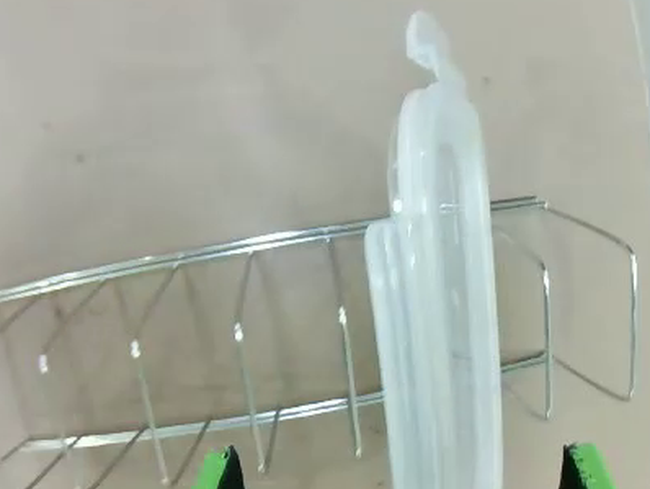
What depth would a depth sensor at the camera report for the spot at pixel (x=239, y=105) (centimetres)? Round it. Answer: 28
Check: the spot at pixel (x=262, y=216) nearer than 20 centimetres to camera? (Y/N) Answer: N.
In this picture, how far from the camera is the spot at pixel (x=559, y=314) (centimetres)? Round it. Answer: 30
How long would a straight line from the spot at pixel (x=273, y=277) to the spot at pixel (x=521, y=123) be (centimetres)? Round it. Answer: 15
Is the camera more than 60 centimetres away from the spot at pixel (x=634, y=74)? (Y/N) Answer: N.
